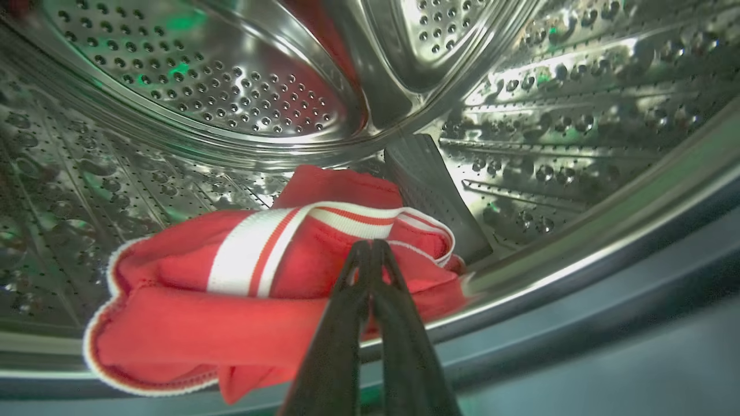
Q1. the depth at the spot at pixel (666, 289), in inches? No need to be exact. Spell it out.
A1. Four inches.

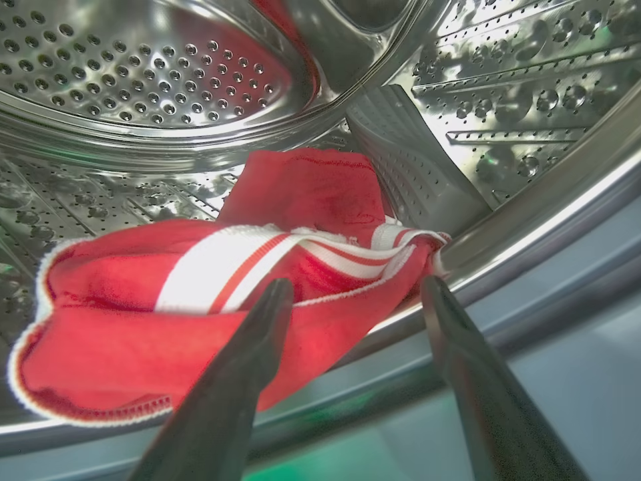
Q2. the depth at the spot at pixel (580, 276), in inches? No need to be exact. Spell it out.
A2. Four inches.

